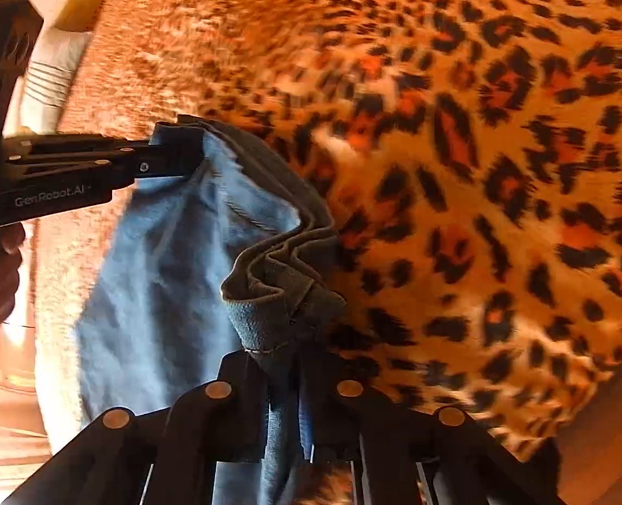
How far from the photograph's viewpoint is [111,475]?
0.046m

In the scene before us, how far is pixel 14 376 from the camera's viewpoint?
1.594 m

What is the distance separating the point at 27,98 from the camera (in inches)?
34.53

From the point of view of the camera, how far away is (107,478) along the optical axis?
0.045 metres

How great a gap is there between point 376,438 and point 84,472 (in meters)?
0.061

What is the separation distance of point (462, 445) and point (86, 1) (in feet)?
5.862

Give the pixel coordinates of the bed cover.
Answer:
(487, 137)

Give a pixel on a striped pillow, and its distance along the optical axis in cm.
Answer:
[48, 83], 84.2 cm

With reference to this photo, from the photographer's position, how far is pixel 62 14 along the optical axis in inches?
34.84

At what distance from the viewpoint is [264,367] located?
90mm

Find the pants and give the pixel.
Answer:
(162, 288)

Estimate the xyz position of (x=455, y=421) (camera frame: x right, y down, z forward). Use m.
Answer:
(0.035, 0.040, 0.067)

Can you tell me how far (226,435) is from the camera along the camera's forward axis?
0.067 m

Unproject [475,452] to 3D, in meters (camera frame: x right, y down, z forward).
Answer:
(0.037, 0.044, 0.057)

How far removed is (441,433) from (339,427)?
24mm

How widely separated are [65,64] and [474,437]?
55.63 inches

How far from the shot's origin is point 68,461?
0.146ft
